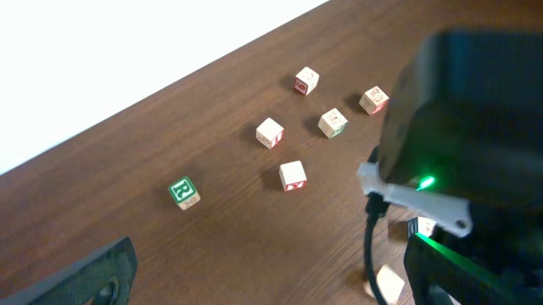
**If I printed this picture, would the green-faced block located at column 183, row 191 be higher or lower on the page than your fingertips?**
higher

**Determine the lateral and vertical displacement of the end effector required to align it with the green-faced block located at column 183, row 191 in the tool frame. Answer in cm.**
11.9 centimeters to the left / 13.8 centimeters down

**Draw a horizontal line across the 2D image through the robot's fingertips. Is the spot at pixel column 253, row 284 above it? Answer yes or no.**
no

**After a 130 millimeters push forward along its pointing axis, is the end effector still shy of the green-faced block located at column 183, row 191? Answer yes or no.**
yes

